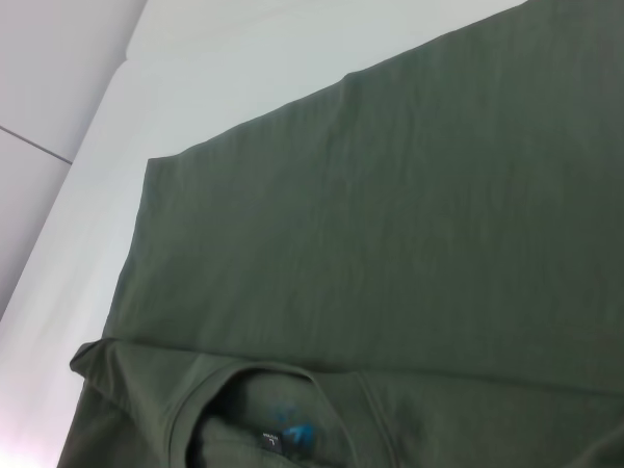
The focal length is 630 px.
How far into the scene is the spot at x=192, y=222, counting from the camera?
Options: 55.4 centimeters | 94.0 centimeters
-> 55.4 centimeters
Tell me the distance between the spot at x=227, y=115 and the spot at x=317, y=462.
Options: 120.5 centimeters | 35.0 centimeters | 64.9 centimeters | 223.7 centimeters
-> 35.0 centimeters
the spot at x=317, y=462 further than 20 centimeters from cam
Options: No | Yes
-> Yes
